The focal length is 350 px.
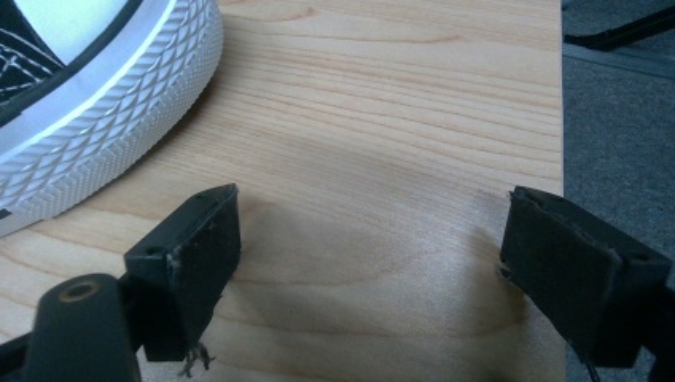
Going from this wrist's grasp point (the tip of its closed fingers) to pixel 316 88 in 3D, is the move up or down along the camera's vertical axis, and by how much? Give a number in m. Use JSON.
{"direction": "up", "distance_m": 0.047}

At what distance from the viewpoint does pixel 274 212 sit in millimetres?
111

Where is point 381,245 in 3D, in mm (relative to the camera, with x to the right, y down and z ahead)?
(13, 17, 106)

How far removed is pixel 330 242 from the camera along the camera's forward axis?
4.17 inches

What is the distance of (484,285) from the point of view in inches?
3.92

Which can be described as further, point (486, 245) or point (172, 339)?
point (486, 245)

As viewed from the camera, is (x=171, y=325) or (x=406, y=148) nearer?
(x=171, y=325)

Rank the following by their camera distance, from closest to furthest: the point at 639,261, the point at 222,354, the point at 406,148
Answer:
the point at 639,261
the point at 222,354
the point at 406,148

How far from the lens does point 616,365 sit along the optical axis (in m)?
0.064

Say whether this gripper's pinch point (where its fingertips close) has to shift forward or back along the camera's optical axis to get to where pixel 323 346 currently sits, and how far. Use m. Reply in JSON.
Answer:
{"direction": "back", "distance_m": 0.020}

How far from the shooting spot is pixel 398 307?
97mm

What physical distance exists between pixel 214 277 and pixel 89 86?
0.061 meters

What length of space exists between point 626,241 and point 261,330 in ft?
0.279

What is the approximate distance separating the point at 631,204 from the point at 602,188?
70 mm

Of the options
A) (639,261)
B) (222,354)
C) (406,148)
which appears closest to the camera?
(639,261)

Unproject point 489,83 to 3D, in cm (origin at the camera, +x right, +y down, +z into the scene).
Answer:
(6.1, -4.3, 13.7)

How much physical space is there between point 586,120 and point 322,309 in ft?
3.722

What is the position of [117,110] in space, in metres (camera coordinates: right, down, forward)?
(-0.061, -0.022, 0.096)

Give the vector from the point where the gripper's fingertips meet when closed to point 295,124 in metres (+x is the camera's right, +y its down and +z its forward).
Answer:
(-0.024, -0.031, 0.015)

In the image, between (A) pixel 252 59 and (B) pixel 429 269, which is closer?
(B) pixel 429 269

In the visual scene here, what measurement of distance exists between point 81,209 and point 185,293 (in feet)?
0.239

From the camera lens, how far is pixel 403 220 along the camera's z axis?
0.109 meters

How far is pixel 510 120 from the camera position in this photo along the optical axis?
0.421ft

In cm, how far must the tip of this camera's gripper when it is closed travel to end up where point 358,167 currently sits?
1.6

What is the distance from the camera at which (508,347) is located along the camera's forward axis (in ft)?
0.301

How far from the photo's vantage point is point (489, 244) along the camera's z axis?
106 mm

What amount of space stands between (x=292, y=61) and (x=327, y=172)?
56 mm
